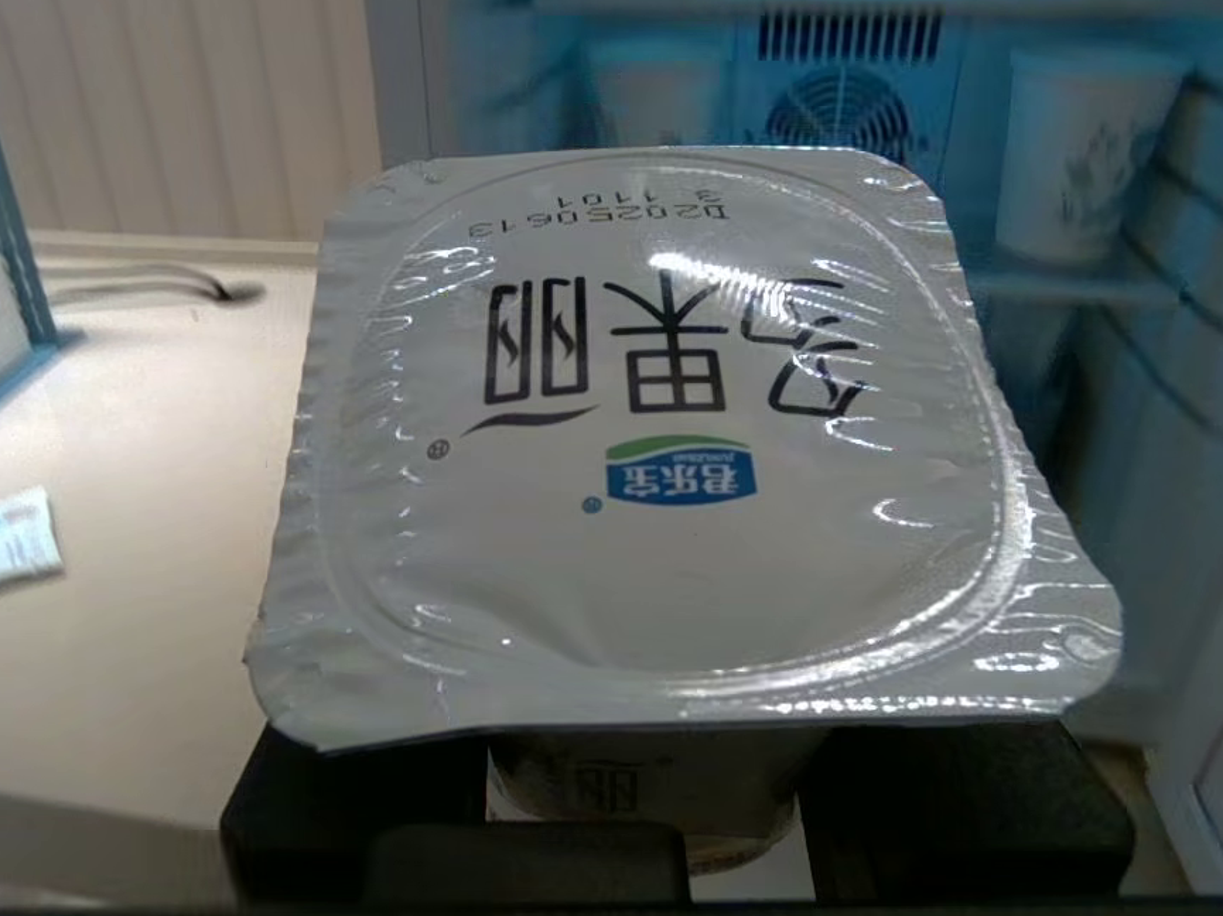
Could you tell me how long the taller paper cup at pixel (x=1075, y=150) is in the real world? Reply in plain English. Probably 9.7 centimeters.
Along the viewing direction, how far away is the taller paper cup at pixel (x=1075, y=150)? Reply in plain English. Close to 41.0 centimeters.
